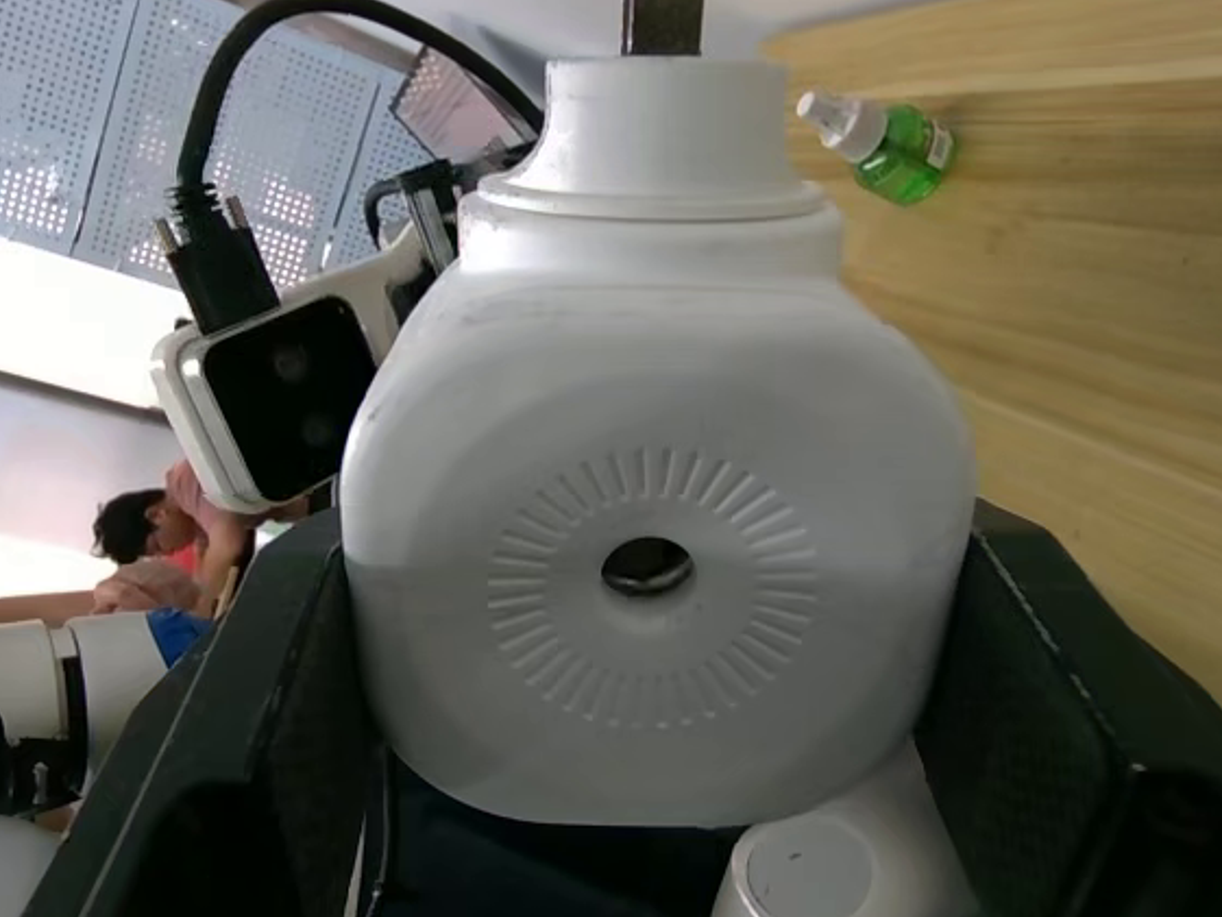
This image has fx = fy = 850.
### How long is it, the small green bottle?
3.2in

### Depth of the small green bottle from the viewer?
16.2in

